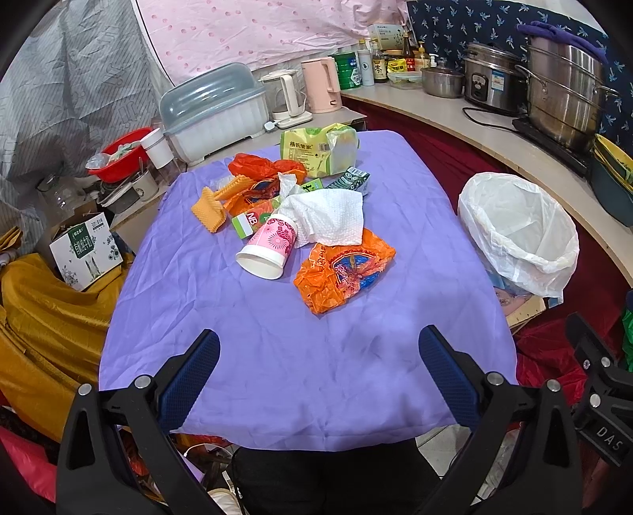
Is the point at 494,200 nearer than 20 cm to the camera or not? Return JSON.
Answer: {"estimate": false}
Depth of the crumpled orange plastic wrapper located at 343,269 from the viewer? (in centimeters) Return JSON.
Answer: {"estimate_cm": 32}
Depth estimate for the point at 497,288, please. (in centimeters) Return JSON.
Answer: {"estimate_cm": 34}
